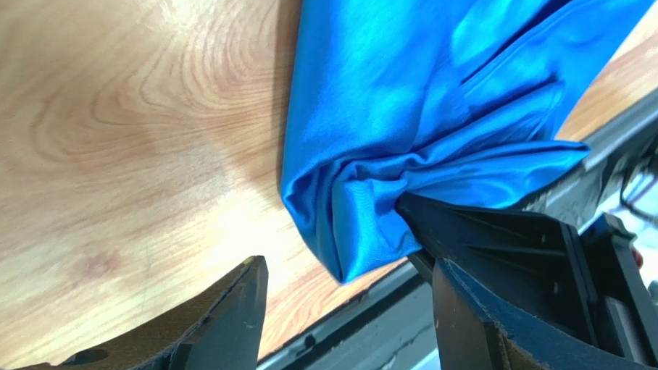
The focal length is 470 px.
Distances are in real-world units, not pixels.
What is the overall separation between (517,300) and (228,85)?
0.473 feet

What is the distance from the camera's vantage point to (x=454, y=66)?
20.8cm

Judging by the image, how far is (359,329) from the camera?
0.305m

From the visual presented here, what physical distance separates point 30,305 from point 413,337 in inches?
11.08

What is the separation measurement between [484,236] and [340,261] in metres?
0.075

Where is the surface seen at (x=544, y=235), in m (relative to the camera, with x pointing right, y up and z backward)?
(0.104, -0.024, -0.219)

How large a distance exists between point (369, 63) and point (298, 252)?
0.094 m

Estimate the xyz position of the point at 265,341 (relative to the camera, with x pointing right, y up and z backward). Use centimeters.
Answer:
(-3.3, -8.2, -24.4)

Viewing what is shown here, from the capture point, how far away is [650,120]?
1.450 feet

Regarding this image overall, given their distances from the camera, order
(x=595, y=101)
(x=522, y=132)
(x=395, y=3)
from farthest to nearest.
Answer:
(x=595, y=101) → (x=522, y=132) → (x=395, y=3)

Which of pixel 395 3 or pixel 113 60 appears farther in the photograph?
pixel 395 3

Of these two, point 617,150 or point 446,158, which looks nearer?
point 446,158

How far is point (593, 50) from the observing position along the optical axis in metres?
0.243

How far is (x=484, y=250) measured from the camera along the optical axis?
0.686 ft

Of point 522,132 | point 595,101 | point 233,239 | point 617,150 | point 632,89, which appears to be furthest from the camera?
point 617,150

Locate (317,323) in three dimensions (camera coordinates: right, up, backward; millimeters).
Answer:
(-7, -84, -281)

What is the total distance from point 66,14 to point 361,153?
0.381 feet

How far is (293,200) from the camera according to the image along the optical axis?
187 mm

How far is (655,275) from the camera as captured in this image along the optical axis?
76.7 cm

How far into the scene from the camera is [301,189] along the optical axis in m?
0.188

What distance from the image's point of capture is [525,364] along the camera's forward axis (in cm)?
6.8

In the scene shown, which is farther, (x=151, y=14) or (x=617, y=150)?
(x=617, y=150)
